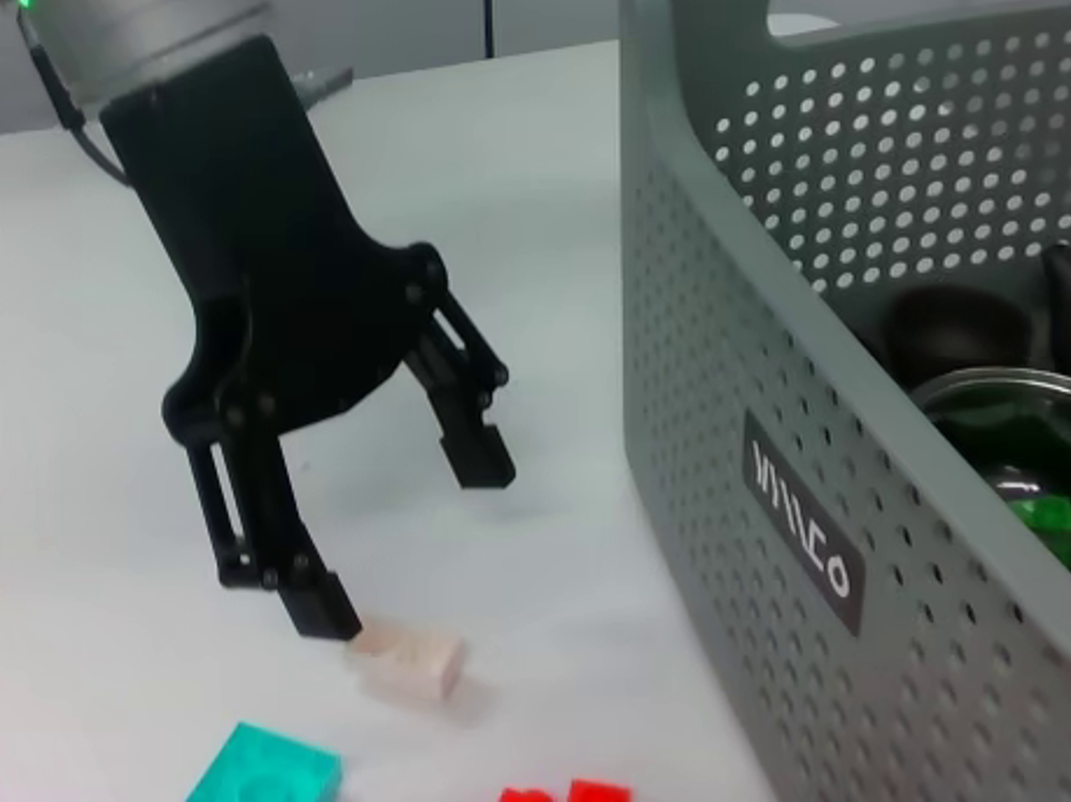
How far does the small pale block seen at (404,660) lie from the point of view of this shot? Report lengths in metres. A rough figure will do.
Estimated at 0.42 metres.

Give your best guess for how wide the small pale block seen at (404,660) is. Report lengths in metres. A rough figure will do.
About 0.02 metres.

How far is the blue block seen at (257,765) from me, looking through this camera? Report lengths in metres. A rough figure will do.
About 0.38 metres from the camera.

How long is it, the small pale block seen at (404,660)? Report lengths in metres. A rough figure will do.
Roughly 0.04 metres.

